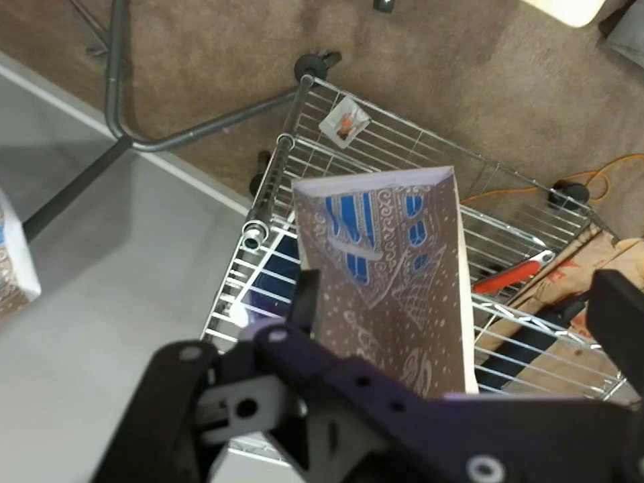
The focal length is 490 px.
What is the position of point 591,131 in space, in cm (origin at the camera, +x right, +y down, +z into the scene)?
(83.1, -34.2, 145.2)

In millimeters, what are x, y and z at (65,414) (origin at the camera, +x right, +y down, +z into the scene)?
(-403, 274, 818)

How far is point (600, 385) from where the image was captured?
1.030 m

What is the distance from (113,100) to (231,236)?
1.466 ft

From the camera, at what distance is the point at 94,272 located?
1064mm

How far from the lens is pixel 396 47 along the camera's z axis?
1382 millimetres

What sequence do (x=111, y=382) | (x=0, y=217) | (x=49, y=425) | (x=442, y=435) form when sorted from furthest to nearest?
(x=111, y=382), (x=49, y=425), (x=0, y=217), (x=442, y=435)

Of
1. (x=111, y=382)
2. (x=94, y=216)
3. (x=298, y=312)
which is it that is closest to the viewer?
(x=298, y=312)

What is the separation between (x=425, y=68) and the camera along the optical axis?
1402 millimetres

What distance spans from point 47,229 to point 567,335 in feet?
3.566

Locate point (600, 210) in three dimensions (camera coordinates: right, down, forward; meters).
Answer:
(0.936, -0.105, 1.578)

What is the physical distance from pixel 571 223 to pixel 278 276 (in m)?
1.193

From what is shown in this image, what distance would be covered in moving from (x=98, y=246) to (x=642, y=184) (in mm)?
1597

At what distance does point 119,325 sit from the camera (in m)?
1.001

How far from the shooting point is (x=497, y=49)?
53.70 inches

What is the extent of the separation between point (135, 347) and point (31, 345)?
0.170 meters

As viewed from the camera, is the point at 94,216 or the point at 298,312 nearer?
the point at 298,312

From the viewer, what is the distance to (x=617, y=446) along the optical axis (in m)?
0.079

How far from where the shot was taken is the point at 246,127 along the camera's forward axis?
4.947 feet

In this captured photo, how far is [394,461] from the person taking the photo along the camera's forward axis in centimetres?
7.6

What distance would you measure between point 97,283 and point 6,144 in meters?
0.452

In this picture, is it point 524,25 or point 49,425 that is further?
point 524,25

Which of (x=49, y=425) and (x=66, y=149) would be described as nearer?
(x=49, y=425)
